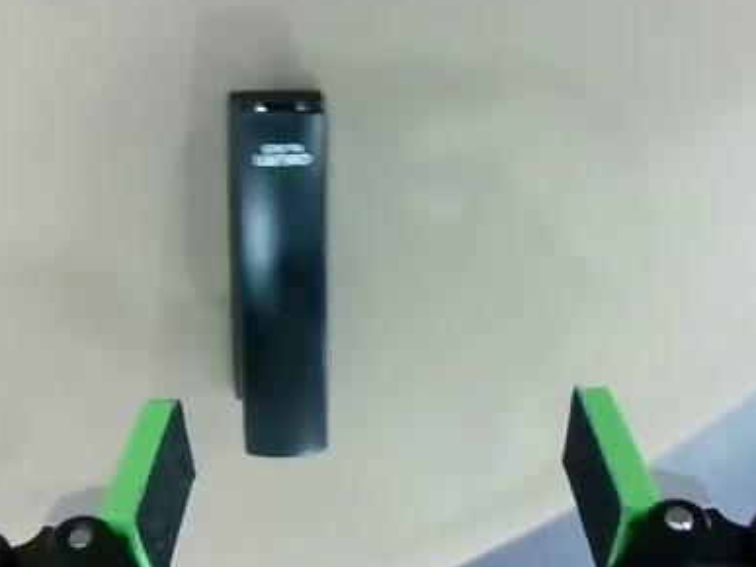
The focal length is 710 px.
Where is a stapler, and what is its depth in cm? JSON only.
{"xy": [280, 292], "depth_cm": 21.3}
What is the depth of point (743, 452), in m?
1.640
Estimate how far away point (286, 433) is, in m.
0.220
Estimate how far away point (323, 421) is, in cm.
22.4
